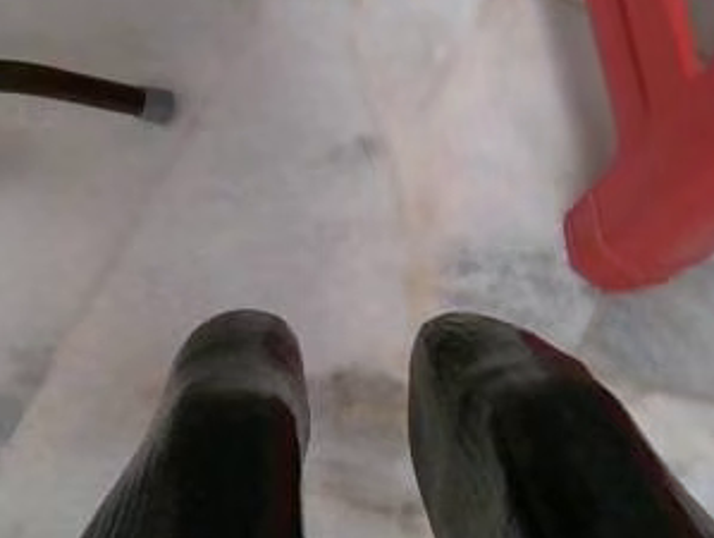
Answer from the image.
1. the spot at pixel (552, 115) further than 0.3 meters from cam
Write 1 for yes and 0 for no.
1
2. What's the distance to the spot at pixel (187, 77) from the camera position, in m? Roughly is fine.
Depth: 0.72 meters.
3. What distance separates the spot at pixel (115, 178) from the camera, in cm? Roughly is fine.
The camera is 70 centimeters from the spot at pixel (115, 178).
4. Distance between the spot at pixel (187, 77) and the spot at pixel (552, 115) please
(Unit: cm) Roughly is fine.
Straight line: 27 centimeters.
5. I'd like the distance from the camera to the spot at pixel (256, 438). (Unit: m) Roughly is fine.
It's about 0.07 meters away.
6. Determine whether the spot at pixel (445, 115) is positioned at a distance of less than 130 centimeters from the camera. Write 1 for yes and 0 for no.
1
